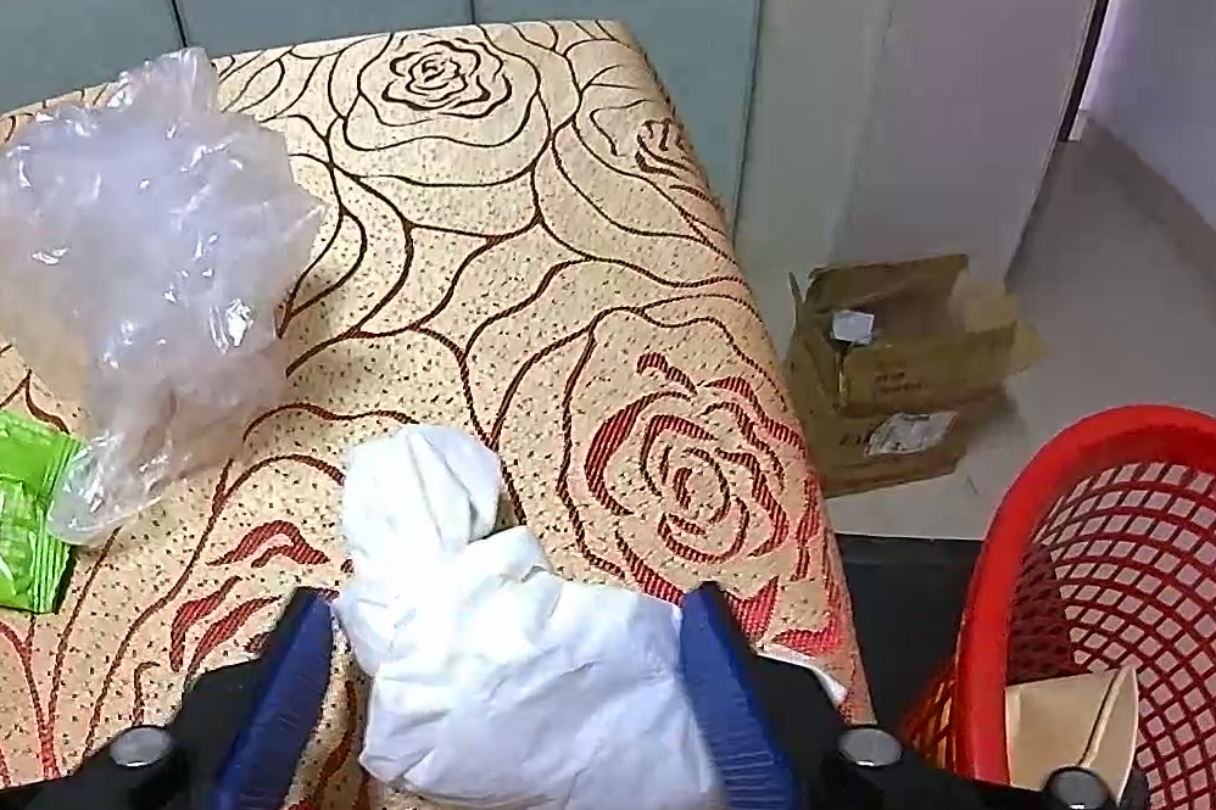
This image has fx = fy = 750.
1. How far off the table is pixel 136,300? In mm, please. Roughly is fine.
44
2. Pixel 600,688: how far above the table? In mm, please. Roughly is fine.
27
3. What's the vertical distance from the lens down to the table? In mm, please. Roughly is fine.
130
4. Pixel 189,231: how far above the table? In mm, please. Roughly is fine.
51
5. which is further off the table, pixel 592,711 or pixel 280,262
pixel 280,262
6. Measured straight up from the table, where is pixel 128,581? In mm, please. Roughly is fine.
0
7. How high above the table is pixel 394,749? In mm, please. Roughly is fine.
25
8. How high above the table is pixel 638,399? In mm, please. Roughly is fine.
0
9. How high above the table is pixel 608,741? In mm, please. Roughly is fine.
22
